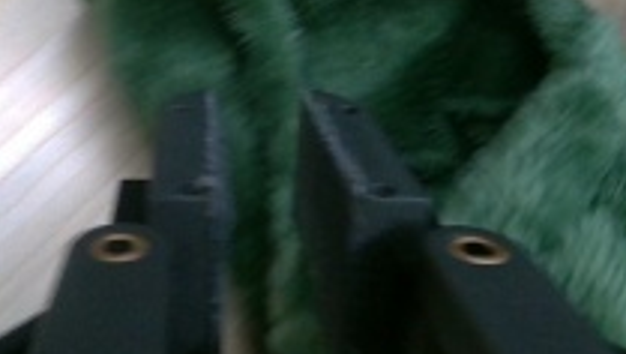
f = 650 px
Camera-to-surface at <489, 112> range?
(A) 27.7 centimeters (B) 15.9 centimeters
(B)
Camera-to-surface at <277, 136> range?
(A) 31.7 centimeters (B) 20.7 centimeters (C) 13.5 centimeters (D) 8.8 centimeters
(C)
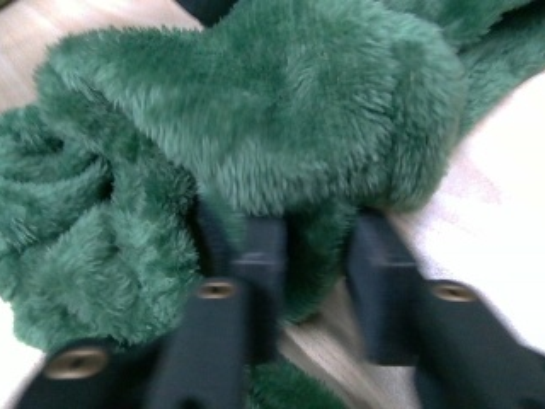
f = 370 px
Camera-to-surface at <297, 264> range?
(A) 9.5 centimeters (B) 19.3 centimeters (C) 13.5 centimeters
(A)
Camera-to-surface at <99, 79> range?
(A) 11.1 centimeters (B) 20.8 centimeters
(A)
